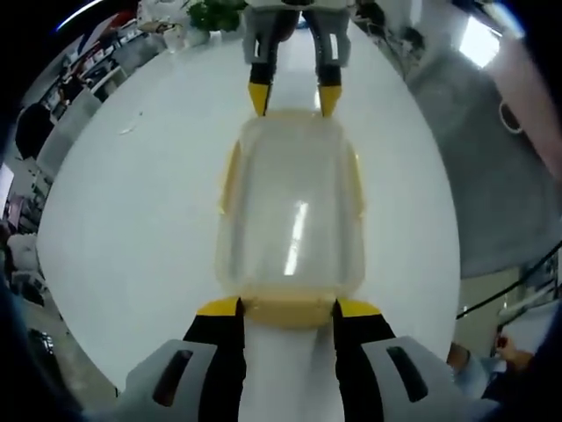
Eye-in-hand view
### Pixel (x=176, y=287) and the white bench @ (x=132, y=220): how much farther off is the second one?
Around 1.2 inches

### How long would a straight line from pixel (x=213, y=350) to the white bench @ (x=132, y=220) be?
Around 8.6 inches

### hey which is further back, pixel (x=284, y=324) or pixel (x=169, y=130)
Pixel (x=169, y=130)

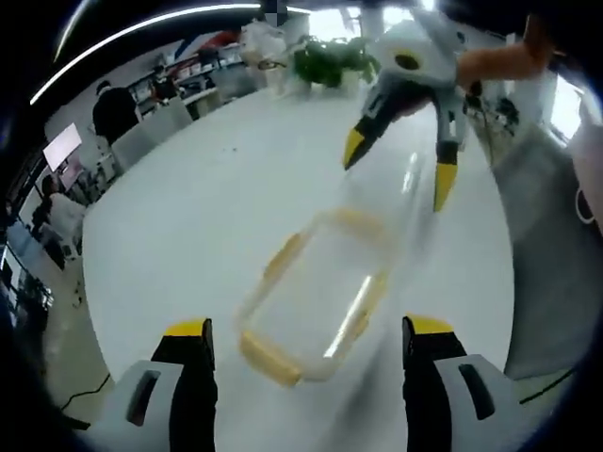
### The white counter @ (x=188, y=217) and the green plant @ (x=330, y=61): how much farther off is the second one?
Around 10.2 inches

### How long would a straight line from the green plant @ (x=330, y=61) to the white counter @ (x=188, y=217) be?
Around 28.2 inches

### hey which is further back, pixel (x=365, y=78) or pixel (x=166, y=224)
Pixel (x=365, y=78)

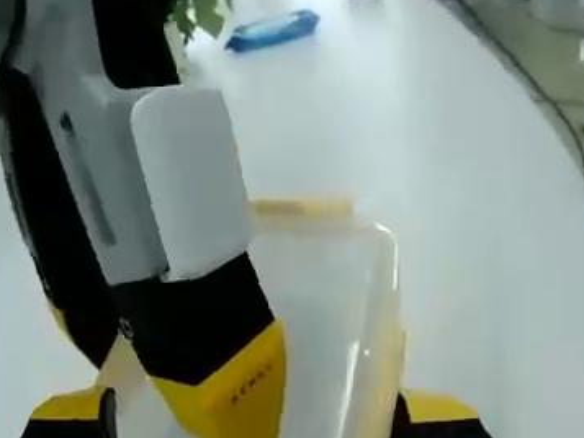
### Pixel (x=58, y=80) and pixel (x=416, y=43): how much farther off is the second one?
Around 16.0 inches

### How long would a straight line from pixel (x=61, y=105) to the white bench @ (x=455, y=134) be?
Around 12.2 inches

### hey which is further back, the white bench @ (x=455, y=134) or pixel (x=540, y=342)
The white bench @ (x=455, y=134)

